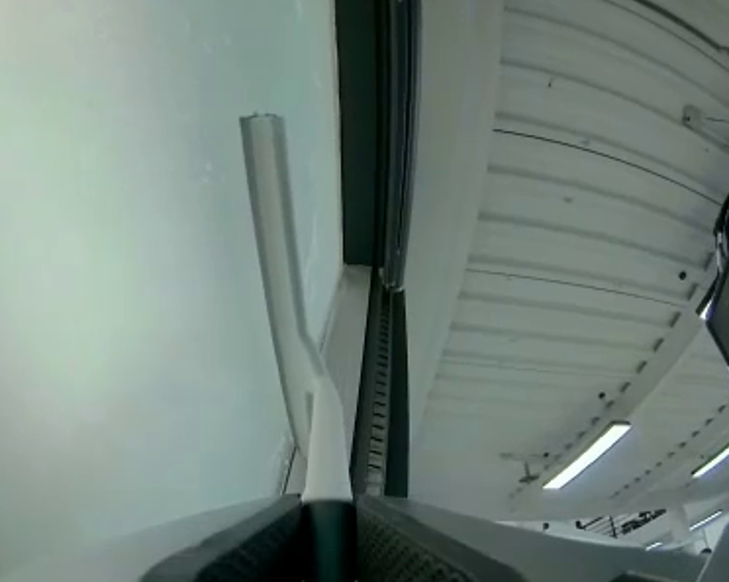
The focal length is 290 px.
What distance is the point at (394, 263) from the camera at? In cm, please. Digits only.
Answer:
45.3
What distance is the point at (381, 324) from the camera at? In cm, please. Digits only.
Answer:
40.7
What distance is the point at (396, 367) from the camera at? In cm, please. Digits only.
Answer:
36.4
